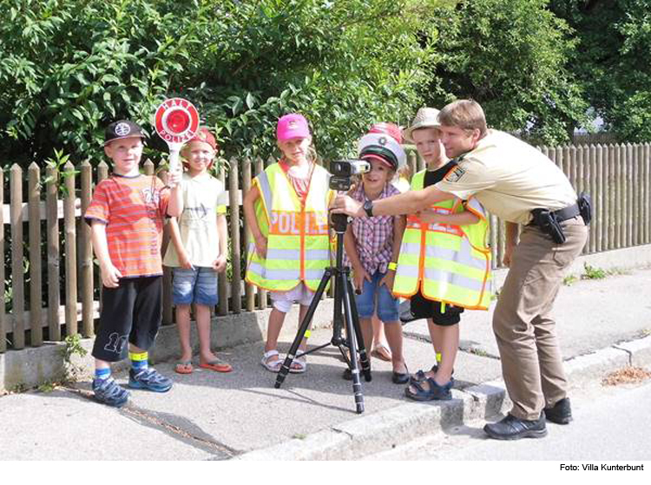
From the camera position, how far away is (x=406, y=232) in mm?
5070

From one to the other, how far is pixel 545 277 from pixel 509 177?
63 centimetres

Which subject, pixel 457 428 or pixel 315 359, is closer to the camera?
pixel 457 428

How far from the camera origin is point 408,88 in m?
7.67

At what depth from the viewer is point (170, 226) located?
5.31 metres

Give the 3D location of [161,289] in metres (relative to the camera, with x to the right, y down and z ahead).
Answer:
(-1.04, 0.30, 5.14)

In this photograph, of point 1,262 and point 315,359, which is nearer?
point 1,262

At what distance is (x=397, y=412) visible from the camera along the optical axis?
474cm

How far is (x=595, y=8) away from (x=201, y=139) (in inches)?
641

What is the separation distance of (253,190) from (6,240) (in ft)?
5.47

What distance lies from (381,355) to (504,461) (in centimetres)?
174

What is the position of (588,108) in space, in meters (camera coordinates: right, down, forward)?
(5.90, -3.01, 18.20)

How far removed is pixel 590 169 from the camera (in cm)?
960

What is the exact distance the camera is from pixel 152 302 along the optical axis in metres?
5.09

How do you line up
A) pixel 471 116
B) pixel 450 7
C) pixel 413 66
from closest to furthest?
1. pixel 471 116
2. pixel 413 66
3. pixel 450 7

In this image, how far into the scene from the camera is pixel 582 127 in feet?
58.9

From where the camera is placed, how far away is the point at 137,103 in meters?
5.61

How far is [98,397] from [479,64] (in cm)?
1274

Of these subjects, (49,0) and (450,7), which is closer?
(49,0)

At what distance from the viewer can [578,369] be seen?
5.82m

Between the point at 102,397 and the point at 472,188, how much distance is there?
251 centimetres

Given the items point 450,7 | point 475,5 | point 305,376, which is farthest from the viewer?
point 475,5

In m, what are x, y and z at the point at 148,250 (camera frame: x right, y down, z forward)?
(-1.08, 0.05, 4.97)
